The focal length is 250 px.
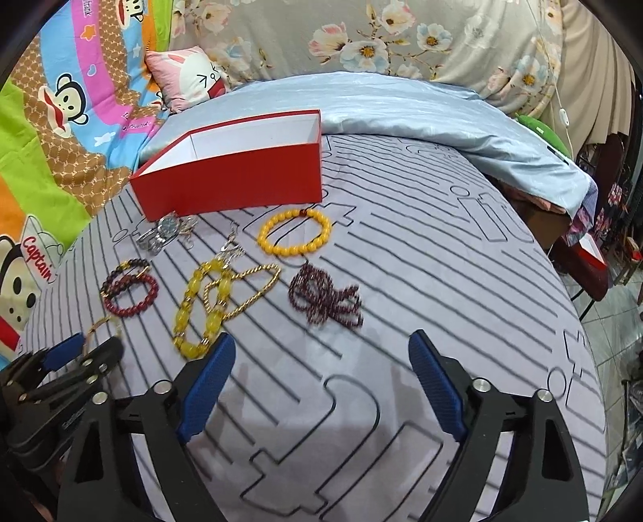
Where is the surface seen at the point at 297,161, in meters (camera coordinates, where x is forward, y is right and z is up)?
(0.218, -0.023, 0.102)

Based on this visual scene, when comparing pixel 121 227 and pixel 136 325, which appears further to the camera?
pixel 121 227

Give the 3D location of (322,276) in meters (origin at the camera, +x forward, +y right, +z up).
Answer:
(0.183, 0.000, -0.005)

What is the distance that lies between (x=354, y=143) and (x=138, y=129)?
58.5 cm

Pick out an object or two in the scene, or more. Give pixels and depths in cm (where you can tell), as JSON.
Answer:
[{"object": "blue satin cover", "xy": [402, 108], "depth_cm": 48.2}, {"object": "purple bead string", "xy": [325, 299]}, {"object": "striped cloth", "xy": [402, 261], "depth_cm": 19.3}]

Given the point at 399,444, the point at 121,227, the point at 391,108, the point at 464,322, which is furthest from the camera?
the point at 391,108

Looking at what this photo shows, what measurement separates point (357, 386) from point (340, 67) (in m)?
1.250

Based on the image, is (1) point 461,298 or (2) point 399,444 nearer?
(2) point 399,444

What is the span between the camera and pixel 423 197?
25.4cm

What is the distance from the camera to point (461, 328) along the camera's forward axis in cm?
14.9

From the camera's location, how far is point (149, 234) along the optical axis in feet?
0.771

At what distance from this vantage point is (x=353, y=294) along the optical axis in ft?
0.568

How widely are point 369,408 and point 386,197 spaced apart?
210 millimetres

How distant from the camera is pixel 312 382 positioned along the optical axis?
5.32 inches

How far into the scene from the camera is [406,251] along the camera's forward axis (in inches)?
7.86

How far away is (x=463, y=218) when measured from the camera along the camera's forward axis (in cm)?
22.6

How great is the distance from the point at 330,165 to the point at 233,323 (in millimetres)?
243

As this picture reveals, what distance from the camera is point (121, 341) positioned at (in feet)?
0.494
